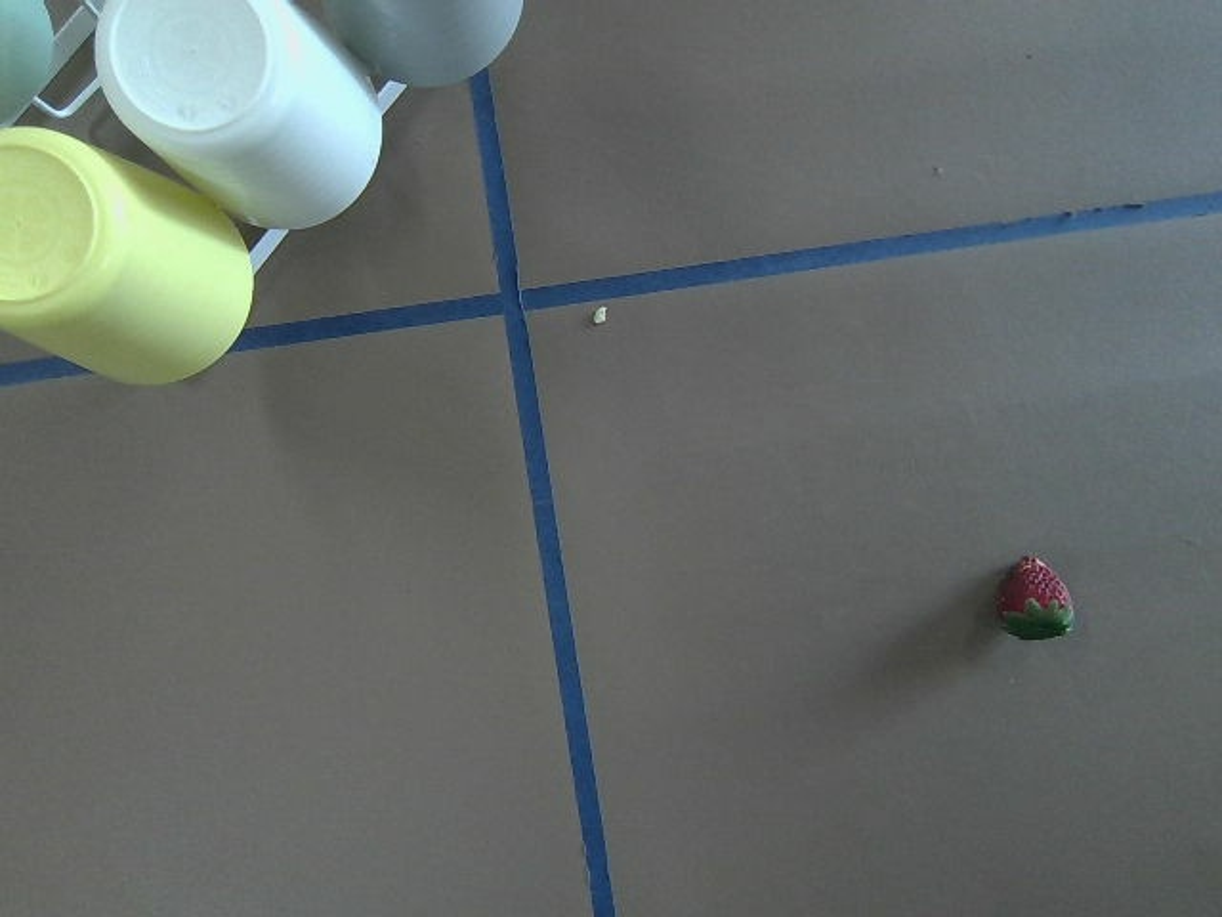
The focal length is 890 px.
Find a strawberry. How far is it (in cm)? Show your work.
Position in the image: (1033, 597)
Edge pixels: (1034, 558), (1034, 639)
Size in pixels = 639 − 558 = 81 px
Physical size ≈ 3.6 cm
Depth = focal length × physical size ÷ size in pixels = 890 × 3.6 ÷ 81 = 39.6 cm
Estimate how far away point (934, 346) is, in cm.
41.2
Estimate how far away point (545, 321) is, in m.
0.404
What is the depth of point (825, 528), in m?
0.409
